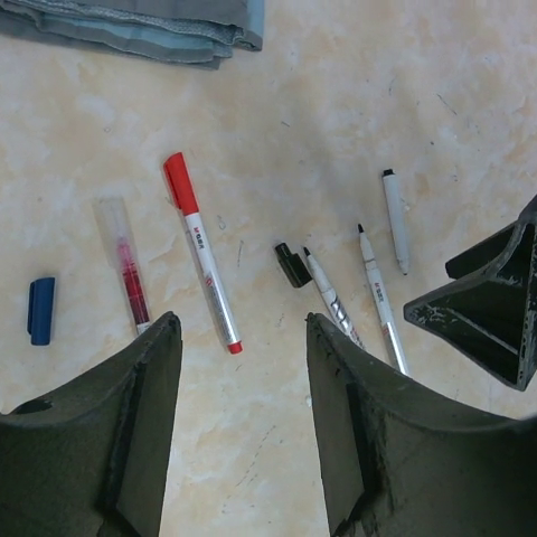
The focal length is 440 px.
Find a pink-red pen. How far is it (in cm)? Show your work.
Position in the image: (176, 170)
Edges: (172, 157), (234, 352)
Size in pixels = sqrt((234 - 172)^2 + (352 - 157)^2) = 205 px
Actual size: about 13.8 cm
Distance from the camera = focal length * actual size / size in pixels = 440 * 13.8 / 205 = 29.6 cm
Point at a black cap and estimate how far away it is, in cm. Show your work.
Position in the image: (290, 262)
Edges: (280, 244), (303, 284)
Size in pixels = sqrt((303 - 280)^2 + (284 - 244)^2) = 46 px
Actual size: about 3.3 cm
Distance from the camera = focal length * actual size / size in pixels = 440 * 3.3 / 46 = 31.6 cm
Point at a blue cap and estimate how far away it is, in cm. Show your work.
Position in the image: (41, 288)
Edges: (37, 345), (42, 278)
Size in pixels = sqrt((42 - 37)^2 + (345 - 278)^2) = 67 px
Actual size: about 4.1 cm
Distance from the camera = focal length * actual size / size in pixels = 440 * 4.1 / 67 = 26.9 cm
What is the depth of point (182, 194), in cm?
29.3
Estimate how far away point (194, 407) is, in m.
0.298
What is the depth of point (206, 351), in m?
0.302
